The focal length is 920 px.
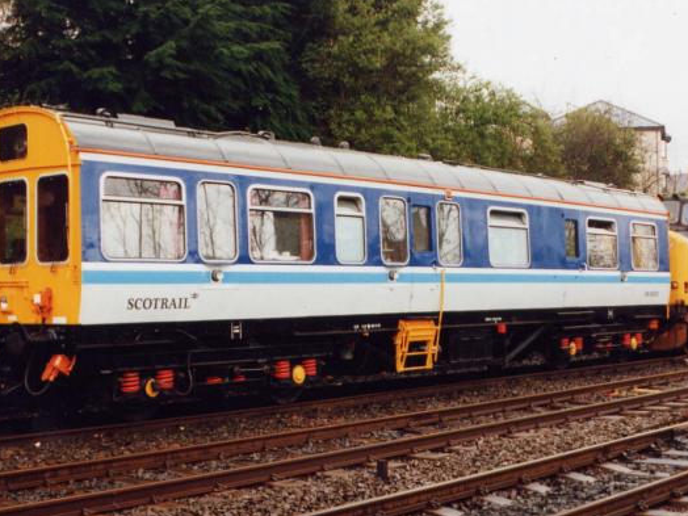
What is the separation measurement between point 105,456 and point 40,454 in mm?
704

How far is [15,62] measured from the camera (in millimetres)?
21424

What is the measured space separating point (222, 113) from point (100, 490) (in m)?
15.0

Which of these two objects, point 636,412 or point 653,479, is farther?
point 636,412

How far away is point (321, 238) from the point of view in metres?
12.5

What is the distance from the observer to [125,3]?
20.8 metres

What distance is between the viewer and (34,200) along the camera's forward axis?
1077 cm

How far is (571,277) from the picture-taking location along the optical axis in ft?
55.2

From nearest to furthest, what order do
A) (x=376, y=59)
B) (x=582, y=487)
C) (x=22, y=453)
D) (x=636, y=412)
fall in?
(x=582, y=487), (x=22, y=453), (x=636, y=412), (x=376, y=59)

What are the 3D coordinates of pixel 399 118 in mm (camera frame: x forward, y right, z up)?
(25989, 1575, 3914)

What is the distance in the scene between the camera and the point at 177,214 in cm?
1101

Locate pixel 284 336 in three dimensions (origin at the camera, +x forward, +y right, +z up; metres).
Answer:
(12.53, -0.80, -1.07)

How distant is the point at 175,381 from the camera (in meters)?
11.5

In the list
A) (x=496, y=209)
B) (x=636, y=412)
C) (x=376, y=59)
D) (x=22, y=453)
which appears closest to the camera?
(x=22, y=453)

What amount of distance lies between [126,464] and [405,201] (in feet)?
20.9

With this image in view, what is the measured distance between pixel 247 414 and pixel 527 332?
267 inches

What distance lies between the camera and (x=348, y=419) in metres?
12.0

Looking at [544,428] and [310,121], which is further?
[310,121]

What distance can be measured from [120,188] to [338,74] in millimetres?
16035

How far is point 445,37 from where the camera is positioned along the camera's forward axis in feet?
93.0

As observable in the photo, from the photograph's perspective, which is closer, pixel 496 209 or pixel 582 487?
pixel 582 487

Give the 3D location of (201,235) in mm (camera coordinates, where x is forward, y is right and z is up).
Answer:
(11215, -1706, 267)

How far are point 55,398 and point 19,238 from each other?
206cm
